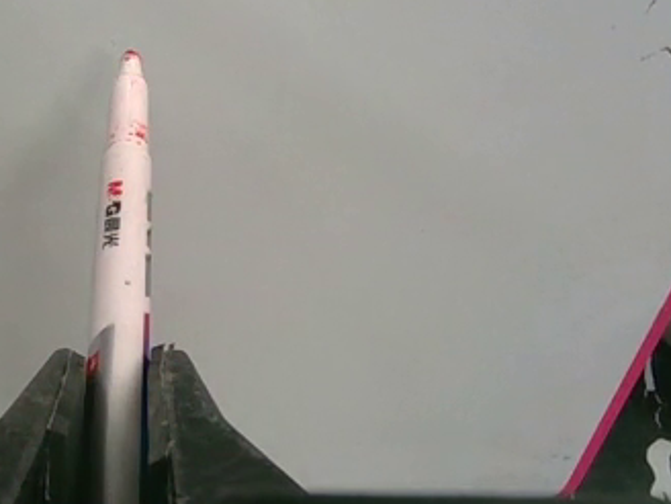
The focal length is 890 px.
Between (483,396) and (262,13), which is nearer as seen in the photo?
(262,13)

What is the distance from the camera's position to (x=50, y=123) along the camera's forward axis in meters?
0.21

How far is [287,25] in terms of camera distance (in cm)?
22.0

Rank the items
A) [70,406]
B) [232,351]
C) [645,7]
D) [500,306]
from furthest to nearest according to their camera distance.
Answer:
[500,306] → [232,351] → [645,7] → [70,406]

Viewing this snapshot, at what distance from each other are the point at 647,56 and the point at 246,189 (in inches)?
4.57

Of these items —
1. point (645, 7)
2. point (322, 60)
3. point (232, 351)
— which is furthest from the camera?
point (232, 351)

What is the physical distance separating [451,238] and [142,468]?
173 mm

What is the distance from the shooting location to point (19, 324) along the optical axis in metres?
0.24

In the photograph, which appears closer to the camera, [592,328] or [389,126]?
[389,126]

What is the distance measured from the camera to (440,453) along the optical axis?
347 mm

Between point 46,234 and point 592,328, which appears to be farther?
point 592,328

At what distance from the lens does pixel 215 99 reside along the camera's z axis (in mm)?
225

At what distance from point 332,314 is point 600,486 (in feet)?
0.75

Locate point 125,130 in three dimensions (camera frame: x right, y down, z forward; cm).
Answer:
(-4.1, -2.4, 16.9)

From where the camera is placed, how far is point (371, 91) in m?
0.24

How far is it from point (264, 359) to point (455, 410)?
3.31 inches

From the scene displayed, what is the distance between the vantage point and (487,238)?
286 mm

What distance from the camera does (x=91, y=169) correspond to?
8.82 inches

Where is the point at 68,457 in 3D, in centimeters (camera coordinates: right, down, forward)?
(-3.2, 2.5, 10.2)

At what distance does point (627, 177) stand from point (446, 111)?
0.07 meters

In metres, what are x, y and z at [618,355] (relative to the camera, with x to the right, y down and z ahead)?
(0.100, 0.038, 0.346)

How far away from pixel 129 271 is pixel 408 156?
0.406ft

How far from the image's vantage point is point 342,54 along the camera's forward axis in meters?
0.23
